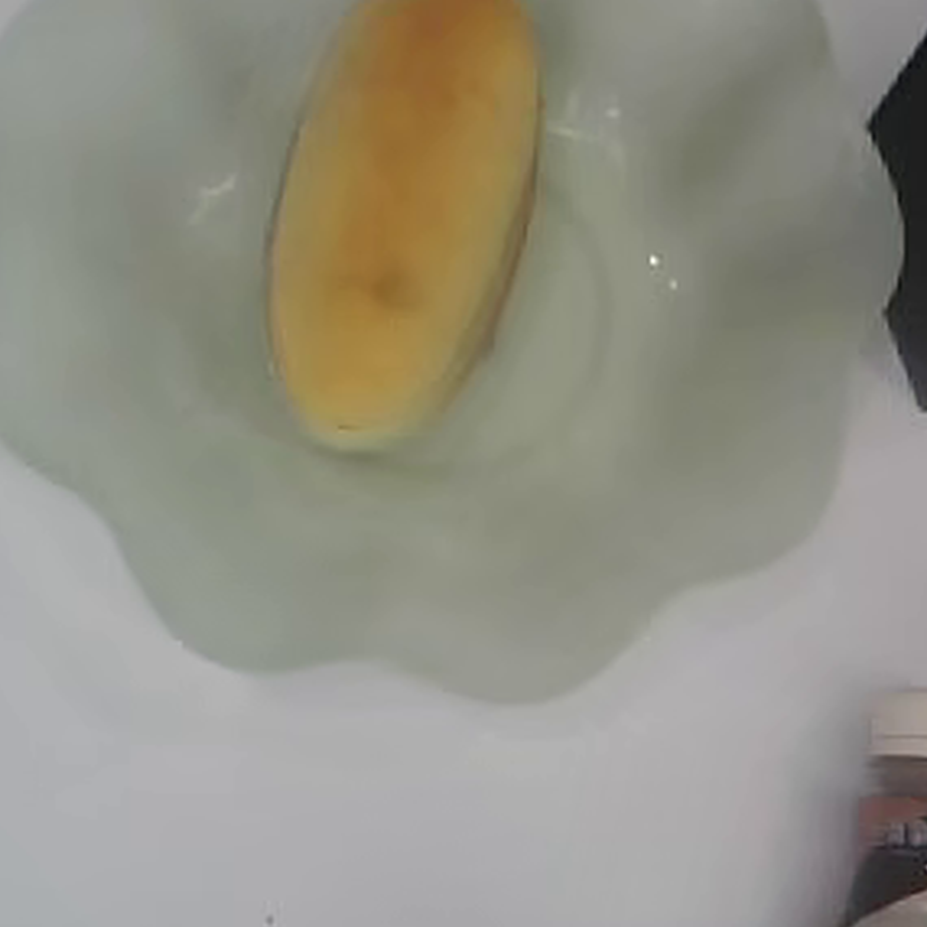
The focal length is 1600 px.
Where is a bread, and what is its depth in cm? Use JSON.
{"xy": [404, 196], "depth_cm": 36.0}
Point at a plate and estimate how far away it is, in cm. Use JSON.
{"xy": [645, 440], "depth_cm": 42.1}
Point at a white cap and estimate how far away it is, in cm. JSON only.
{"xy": [925, 723], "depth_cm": 38.6}
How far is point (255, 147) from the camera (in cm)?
41.6
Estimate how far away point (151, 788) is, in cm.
40.7
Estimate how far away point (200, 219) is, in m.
0.414
